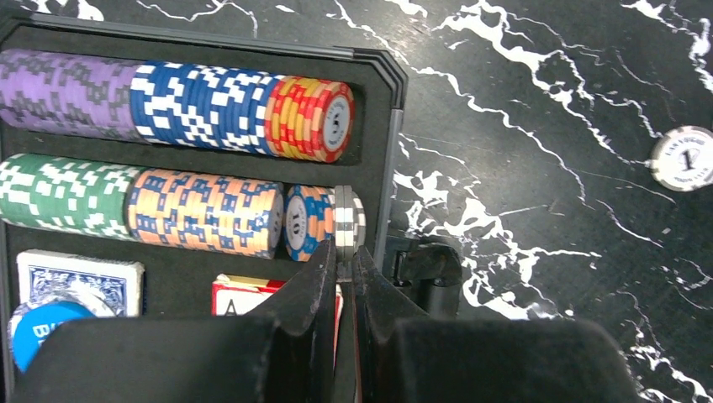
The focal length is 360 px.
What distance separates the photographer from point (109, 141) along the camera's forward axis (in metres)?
0.182

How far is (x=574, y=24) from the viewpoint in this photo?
0.694ft

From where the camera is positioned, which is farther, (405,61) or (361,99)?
(405,61)

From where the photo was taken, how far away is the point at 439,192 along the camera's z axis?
23.3 cm

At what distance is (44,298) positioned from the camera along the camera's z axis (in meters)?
0.183

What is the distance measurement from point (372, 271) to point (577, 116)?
0.190 meters

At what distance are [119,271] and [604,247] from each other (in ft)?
0.953

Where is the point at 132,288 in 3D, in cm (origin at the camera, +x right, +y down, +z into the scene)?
(-11.4, 4.4, 19.0)

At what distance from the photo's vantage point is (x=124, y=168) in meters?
0.179

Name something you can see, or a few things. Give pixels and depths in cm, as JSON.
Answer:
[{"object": "orange-blue chips", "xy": [307, 222], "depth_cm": 17.5}, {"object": "blue card deck", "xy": [81, 279], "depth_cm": 18.9}, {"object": "white-and-grey chip", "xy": [345, 220], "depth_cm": 13.3}, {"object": "red card deck", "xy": [240, 294], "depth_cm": 18.4}]

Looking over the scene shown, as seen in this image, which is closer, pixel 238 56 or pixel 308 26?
pixel 238 56

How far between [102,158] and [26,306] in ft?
0.280

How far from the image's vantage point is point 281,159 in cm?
18.1

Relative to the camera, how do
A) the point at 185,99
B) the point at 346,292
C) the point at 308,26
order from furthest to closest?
the point at 308,26, the point at 346,292, the point at 185,99

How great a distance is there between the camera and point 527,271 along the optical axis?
24.0cm

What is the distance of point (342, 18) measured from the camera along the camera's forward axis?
21.6 centimetres

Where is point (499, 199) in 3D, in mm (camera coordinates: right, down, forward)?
(96, -4, 232)

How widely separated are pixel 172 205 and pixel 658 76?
0.282 meters
